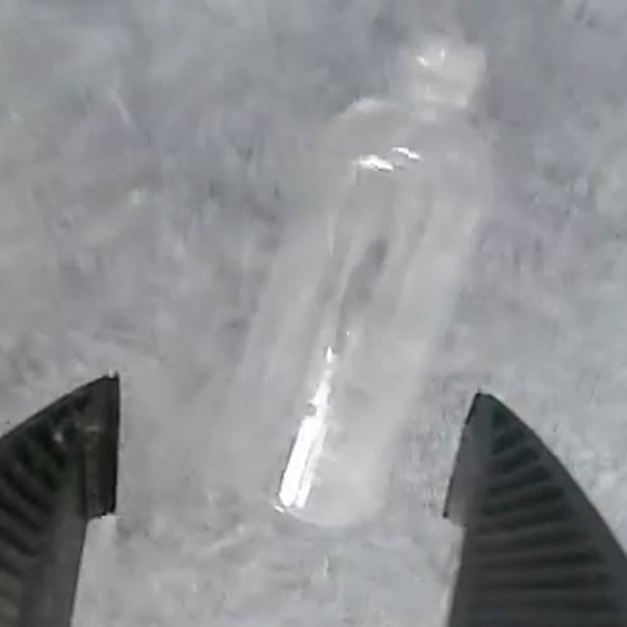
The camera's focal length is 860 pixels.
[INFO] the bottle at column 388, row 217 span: 13.3cm.
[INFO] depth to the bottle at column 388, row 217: 22.5cm.
